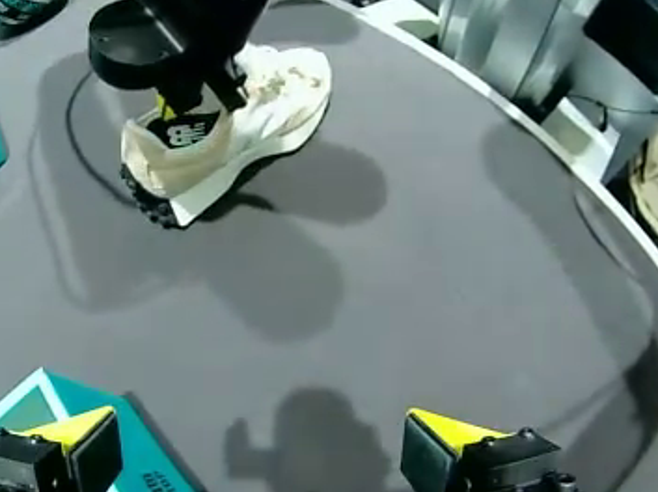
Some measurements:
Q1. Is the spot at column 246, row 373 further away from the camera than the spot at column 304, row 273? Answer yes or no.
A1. No

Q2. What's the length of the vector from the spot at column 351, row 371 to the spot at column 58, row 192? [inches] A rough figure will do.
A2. 16 in

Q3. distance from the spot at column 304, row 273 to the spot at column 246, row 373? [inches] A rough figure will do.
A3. 4 in

